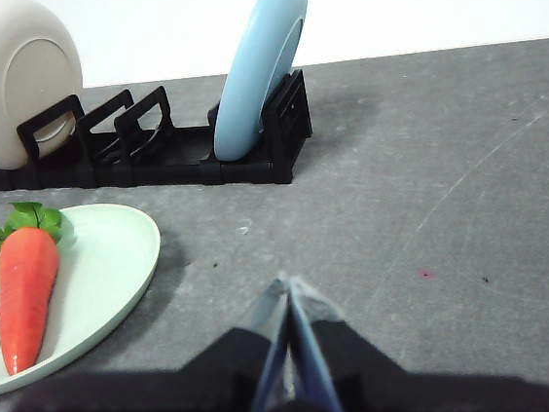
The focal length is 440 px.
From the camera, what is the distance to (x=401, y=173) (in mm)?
408

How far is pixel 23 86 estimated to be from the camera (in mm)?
482

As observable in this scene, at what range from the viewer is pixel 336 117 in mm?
549

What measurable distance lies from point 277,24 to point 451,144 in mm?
211

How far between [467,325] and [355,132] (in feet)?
0.952

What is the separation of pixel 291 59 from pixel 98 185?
25.6 centimetres

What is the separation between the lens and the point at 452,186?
14.77 inches

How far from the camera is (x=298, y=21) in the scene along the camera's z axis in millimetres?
398

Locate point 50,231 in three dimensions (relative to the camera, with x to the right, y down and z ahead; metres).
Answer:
(-0.193, 0.022, 0.388)

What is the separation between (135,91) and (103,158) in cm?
33.5

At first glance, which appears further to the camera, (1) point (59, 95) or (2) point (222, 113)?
(1) point (59, 95)

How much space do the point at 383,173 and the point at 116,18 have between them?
625 mm

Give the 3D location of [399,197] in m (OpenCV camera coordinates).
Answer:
(0.109, -0.008, 0.378)

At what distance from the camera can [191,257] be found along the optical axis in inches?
14.41

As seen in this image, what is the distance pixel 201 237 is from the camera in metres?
0.387

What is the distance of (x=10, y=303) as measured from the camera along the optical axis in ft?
1.016

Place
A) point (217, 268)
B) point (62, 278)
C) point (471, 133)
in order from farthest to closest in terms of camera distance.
1. point (471, 133)
2. point (62, 278)
3. point (217, 268)

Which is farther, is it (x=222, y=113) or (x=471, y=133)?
(x=471, y=133)

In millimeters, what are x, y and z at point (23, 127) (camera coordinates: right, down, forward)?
(-275, -87, 494)

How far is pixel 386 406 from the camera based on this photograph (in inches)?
2.09

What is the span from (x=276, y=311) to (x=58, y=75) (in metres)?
0.529

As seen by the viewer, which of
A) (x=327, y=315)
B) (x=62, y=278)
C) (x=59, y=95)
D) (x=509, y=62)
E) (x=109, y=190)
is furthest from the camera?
(x=509, y=62)

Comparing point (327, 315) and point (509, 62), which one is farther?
point (509, 62)
